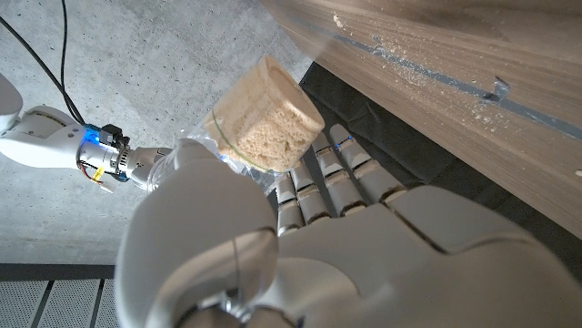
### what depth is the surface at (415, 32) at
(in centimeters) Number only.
21.8

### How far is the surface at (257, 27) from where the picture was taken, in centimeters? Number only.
79.3

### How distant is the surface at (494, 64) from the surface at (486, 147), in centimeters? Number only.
17.7

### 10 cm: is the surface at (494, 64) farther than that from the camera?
yes

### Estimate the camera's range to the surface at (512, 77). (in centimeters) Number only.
17.1

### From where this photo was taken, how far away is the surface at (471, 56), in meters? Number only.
0.186

